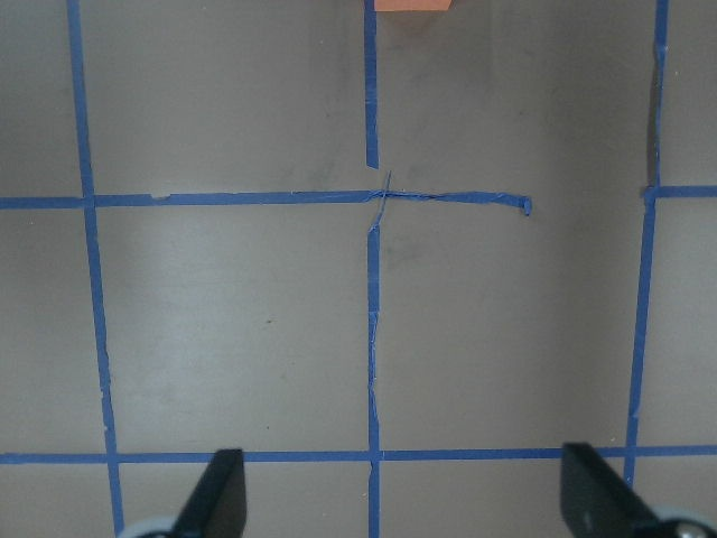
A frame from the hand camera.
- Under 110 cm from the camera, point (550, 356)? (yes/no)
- yes
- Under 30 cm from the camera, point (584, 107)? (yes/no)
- no
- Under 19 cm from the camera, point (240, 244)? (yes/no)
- no
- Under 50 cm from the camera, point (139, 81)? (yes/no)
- yes
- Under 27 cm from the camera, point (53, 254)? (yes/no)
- no
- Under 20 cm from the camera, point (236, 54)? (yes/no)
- no
